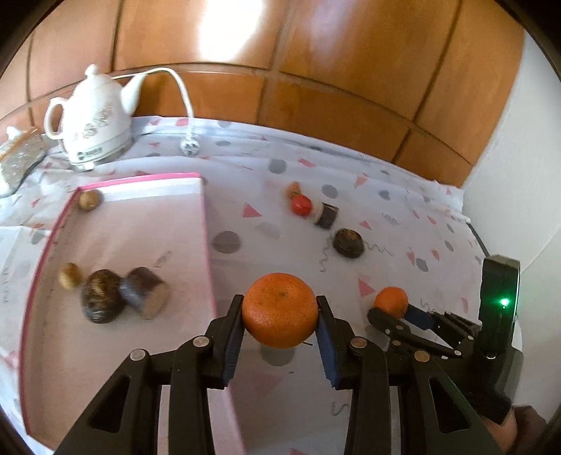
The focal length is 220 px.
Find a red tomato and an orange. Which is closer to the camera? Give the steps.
Red tomato: at (301, 206), depth ≈ 28.3 cm
Orange: at (279, 307), depth ≈ 9.9 cm
Compare the depths: 9.9 < 28.3
Closer: orange
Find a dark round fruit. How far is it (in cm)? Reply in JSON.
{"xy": [347, 242], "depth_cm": 25.5}
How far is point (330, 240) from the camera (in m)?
0.278
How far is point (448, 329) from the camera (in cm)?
15.5
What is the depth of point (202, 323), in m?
0.160
